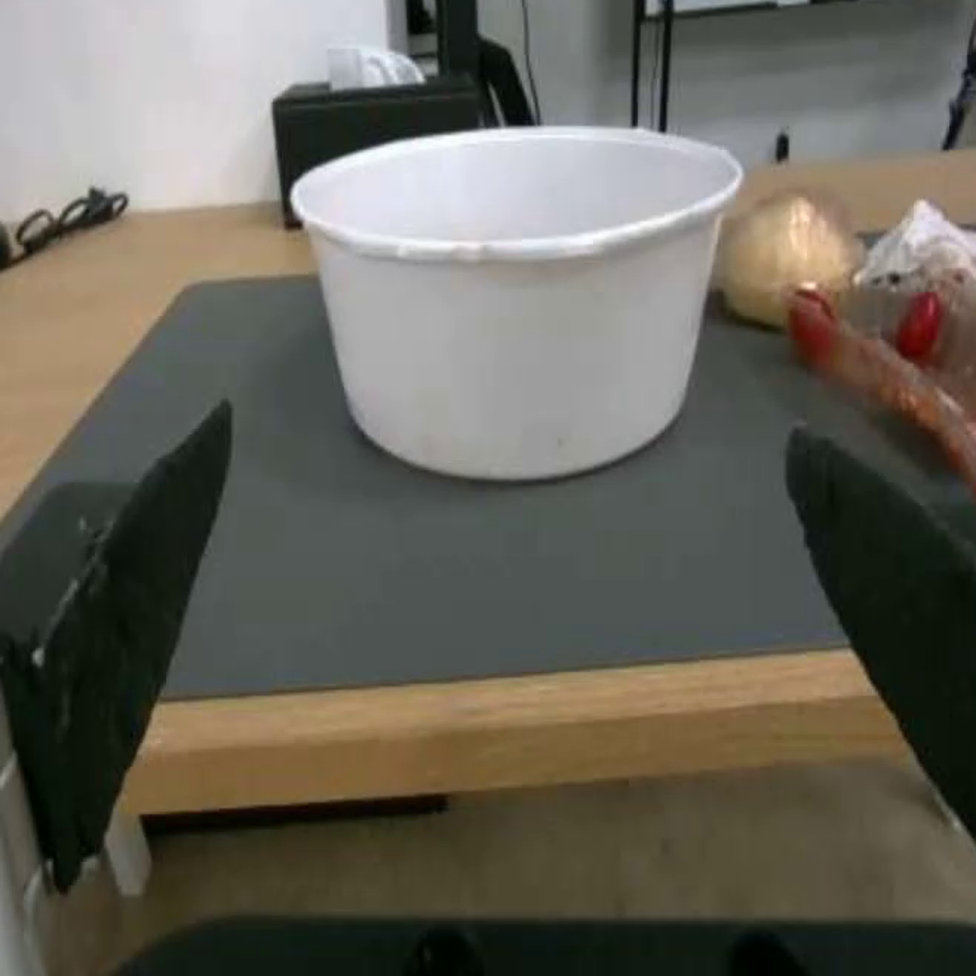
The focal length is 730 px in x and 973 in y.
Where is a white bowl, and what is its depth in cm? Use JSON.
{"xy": [518, 273], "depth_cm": 29.3}
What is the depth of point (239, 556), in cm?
32.0
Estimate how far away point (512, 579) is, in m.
0.298
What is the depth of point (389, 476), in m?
0.361
